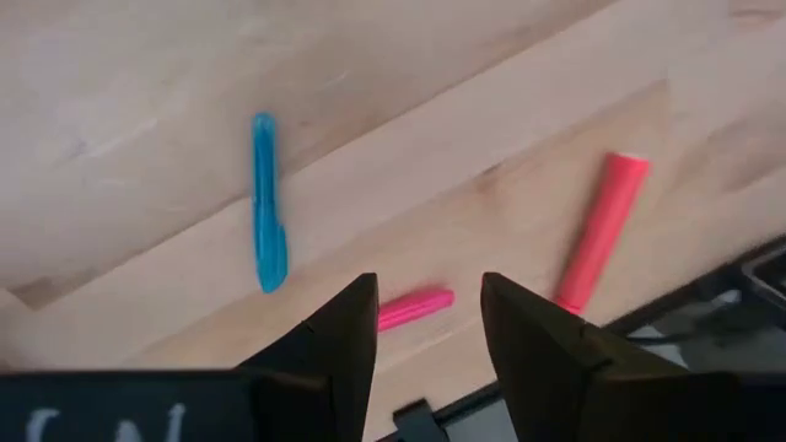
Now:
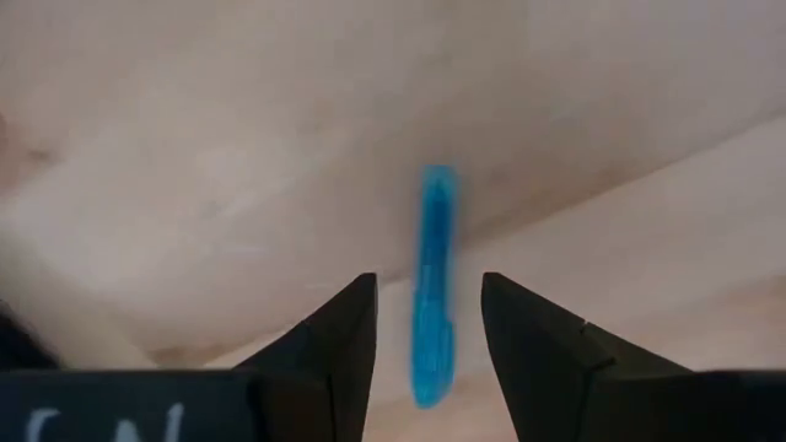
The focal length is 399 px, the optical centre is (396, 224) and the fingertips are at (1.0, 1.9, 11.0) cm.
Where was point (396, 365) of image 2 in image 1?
[246, 265]
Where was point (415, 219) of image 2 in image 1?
[248, 152]
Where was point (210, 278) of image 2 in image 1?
[79, 209]
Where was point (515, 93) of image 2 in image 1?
[308, 65]
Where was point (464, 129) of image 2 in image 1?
[276, 88]
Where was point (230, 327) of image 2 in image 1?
[98, 250]
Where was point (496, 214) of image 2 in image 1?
[305, 146]
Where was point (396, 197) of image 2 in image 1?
[231, 136]
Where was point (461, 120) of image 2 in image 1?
[273, 82]
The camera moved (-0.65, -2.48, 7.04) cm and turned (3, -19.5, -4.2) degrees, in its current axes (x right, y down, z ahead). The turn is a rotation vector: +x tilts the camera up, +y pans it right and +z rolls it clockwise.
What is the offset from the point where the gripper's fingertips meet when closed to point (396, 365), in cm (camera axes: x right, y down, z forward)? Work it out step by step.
In image 1: (246, 265)
Lens distortion: small
Without the rotation = (246, 265) rotated by (-3, 19.5, 4.2) degrees = (385, 277)
Disparity in y = 277 - 365 = -88 px
Pixels from centre = 277 - 224 = 53 px
Depth = (focal length * move down - pixels from centre * move ahead) / disparity = (399 * (-2.48) - 53 * 7.04) / (-88) = (-989.52 - 373.12) / (-88) = -1362.64 / (-88) = 15.5 cm
Right of the camera = (x - centre x) * depth / focal length = (396 - 396) * 15.5 / 399 = 0.0 cm
Down from the camera = (y - centre y) * depth / focal length = (365 - 224) * 15.5 / 399 = 5.5 cm
Offset = (right, down, depth) - fingertips = (0.0, 5.5, 15.5) - (1.0, 1.9, 11.0) = (-1.0, 3.6, 4.5) cm
Between the fingers? no
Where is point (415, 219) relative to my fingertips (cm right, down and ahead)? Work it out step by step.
In image 1: (248, 152)
Lens distortion: small
Without the rotation = (248, 152) rotated by (-3, 19.5, 4.2) degrees = (395, 172)
Disparity in y = 172 - 219 = -47 px
Pixels from centre = 172 - 224 = -52 px
Depth = (focal length * move down - pixels from centre * move ahead) / disparity = (399 * (-2.48) - (-52) * 7.04) / (-47) = (-989.52 - (-366.08)) / (-47) = -623.44 / (-47) = 13.3 cm
Right of the camera = (x - centre x) * depth / focal length = (415 - 396) * 13.3 / 399 = 0.6 cm
Down from the camera = (y - centre y) * depth / focal length = (219 - 224) * 13.3 / 399 = -0.2 cm
Offset = (right, down, depth) - fingertips = (0.6, -0.2, 13.3) - (1.0, 1.9, 11.0) = (-0.4, -2.1, 2.3) cm
Between the fingers? no
